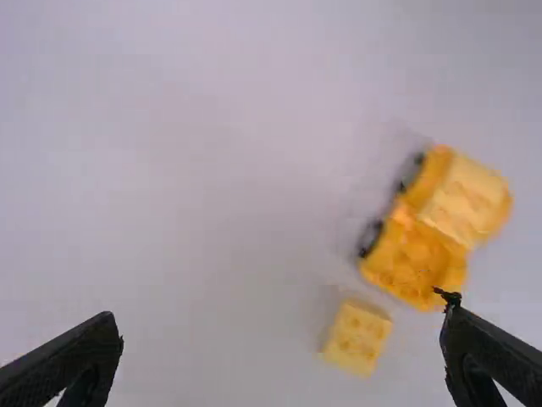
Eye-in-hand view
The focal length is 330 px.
- Identify whether the small loose brick is left or right of the gripper in the image.
- right
- Identify whether the orange-yellow car is left or right of the gripper in the image.
- right
- Identify whether the paler yellow block is left or right of the gripper in the image.
- right
